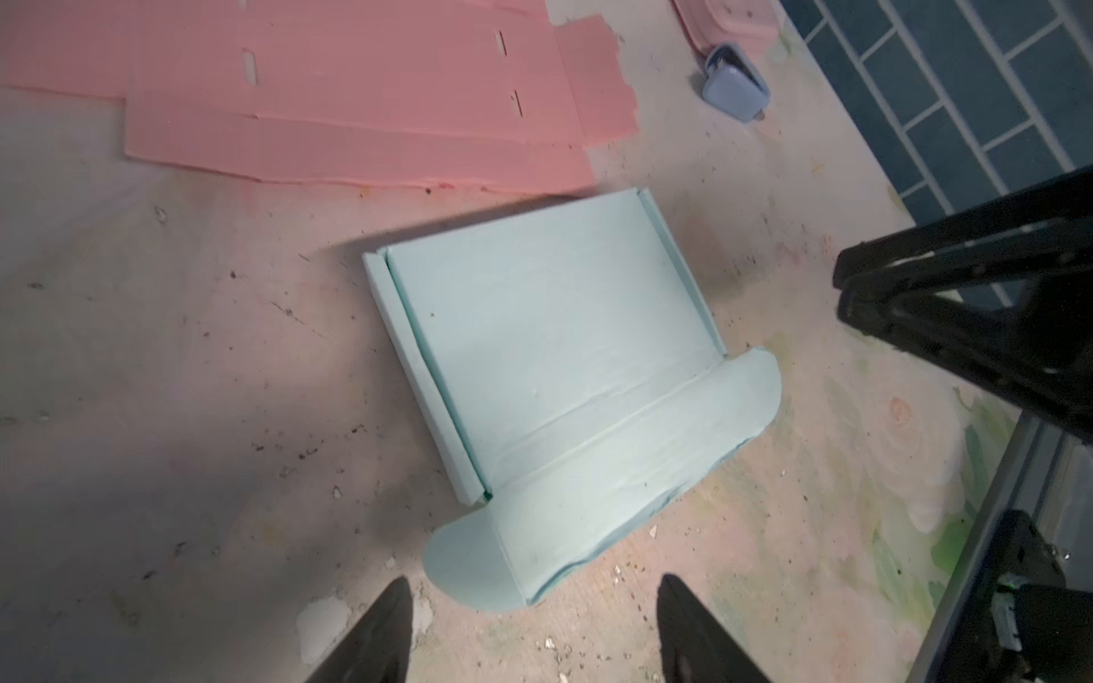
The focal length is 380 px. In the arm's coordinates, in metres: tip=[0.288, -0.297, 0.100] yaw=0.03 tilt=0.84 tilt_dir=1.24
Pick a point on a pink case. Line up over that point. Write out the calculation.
Pink case: at (742, 22)
Where the gripper would land: (475, 565)
Gap right in the picture ≈ 0.217 m
Gap up in the picture ≈ 0.386 m
Picture right, in the arm's axes = (cos(yaw), sin(yaw)) = (cos(0.03), sin(0.03)) = (1.000, 0.030)
Picture up, in the arm's axes = (-sin(yaw), cos(yaw)) = (-0.030, 1.000)
Move = gap right × picture right + gap up × picture up = 0.217 × (1.000, 0.030) + 0.386 × (-0.030, 1.000) = (0.205, 0.393) m
Target = tip + move = (0.288, -0.297) + (0.205, 0.393) = (0.493, 0.096) m
Length of the move = √(0.205² + 0.393²) = 0.443 m
Lined up before moving (within 0.02 m)? 0.443 ≥ 0.02, so no
